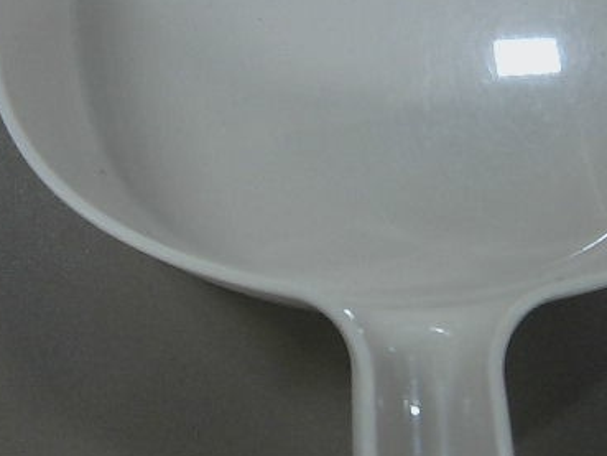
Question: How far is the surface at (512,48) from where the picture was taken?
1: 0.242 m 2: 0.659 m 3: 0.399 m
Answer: 1

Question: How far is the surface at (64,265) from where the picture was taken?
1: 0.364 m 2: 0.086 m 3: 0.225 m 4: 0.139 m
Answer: 3

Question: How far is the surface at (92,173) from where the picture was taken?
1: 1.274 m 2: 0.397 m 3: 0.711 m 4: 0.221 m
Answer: 4

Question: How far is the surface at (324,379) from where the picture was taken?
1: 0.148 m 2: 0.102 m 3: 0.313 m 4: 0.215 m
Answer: 4

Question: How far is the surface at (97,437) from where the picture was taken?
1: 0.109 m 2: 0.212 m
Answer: 2

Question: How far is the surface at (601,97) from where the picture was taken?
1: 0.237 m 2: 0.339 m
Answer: 1

